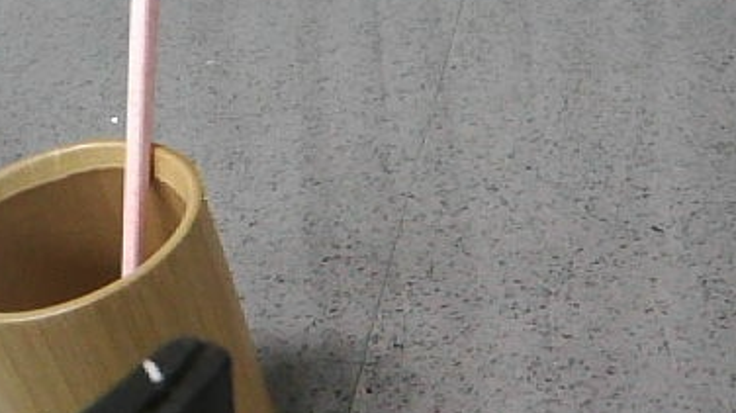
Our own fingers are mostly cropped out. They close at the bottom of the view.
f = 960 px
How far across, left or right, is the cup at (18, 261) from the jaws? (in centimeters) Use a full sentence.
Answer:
The side offset from the fingertips to the cup at (18, 261) works out to 15.1 cm left.
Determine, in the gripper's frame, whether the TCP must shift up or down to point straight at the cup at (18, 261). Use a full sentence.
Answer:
For pointing at the cup at (18, 261), the required vertical shift in the end effector's frame is down.
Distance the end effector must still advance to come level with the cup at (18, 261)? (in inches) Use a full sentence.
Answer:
Along the gripper's pointing direction, the cup at (18, 261) lies ahead of the fingertips by 7.2 in.
